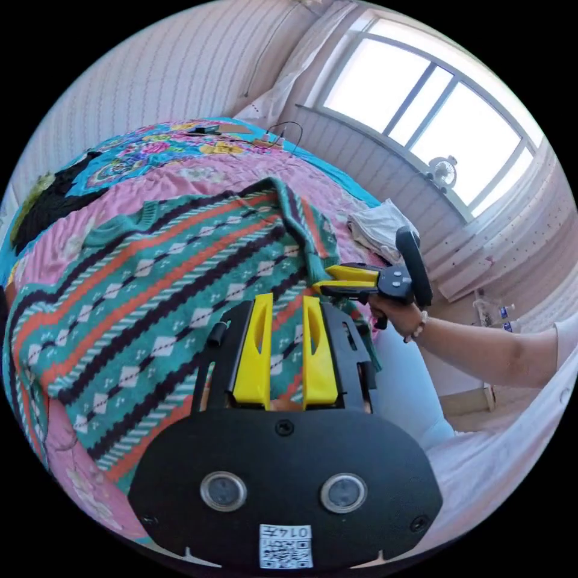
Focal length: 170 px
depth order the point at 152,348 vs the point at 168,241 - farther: The point at 168,241
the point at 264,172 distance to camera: 0.63 metres
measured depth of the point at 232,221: 0.40 metres
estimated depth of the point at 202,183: 0.45 metres
